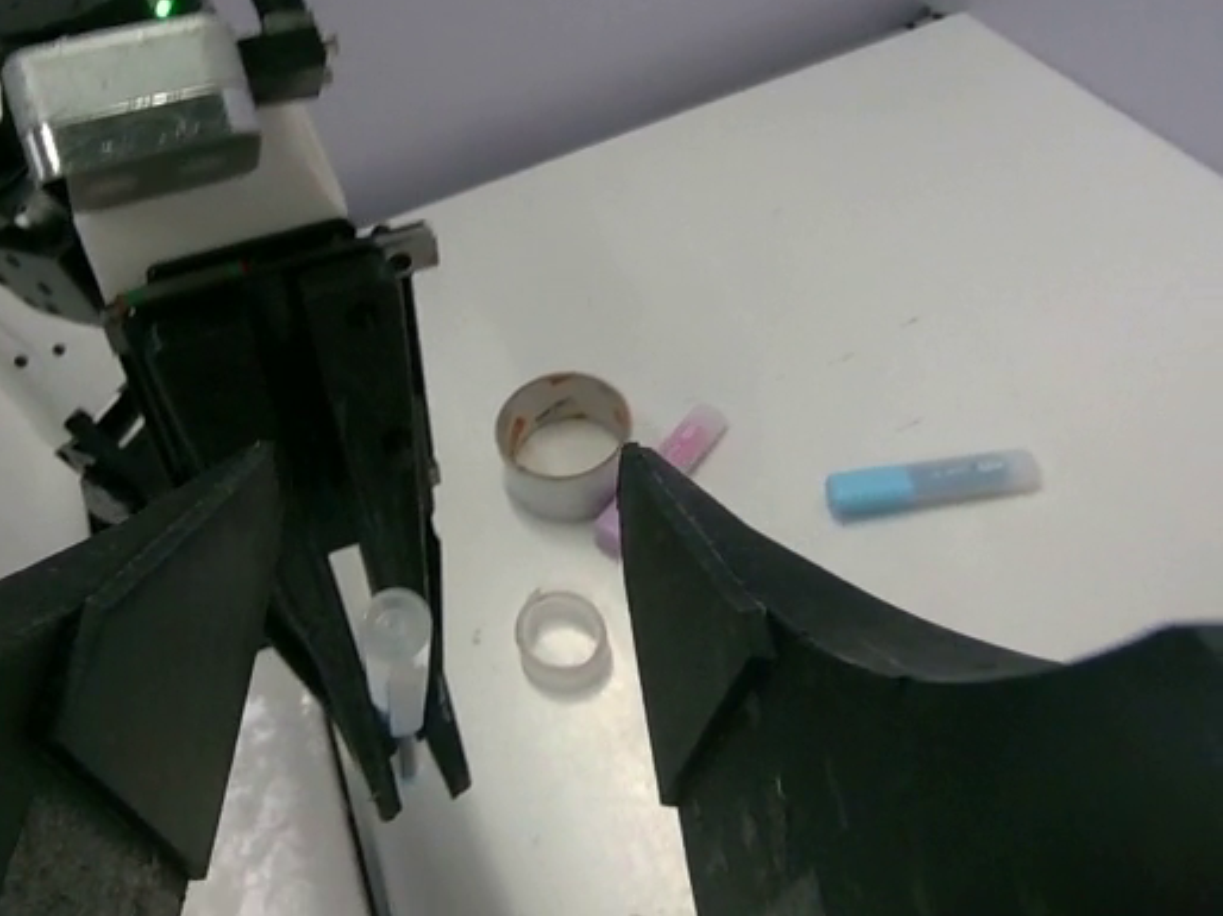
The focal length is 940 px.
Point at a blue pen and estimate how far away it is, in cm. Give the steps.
Pixel: (893, 488)
Edges: (826, 498), (1038, 468)
Size in pixels = sqrt((1038 - 826)**2 + (498 - 468)**2) = 214 px
True size ~ 12.4 cm
Depth = focal length * true size / size in pixels = 940 * 12.4 / 214 = 54.5 cm
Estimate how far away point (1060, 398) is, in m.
0.568
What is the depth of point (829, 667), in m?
0.063
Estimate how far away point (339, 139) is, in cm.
79.4
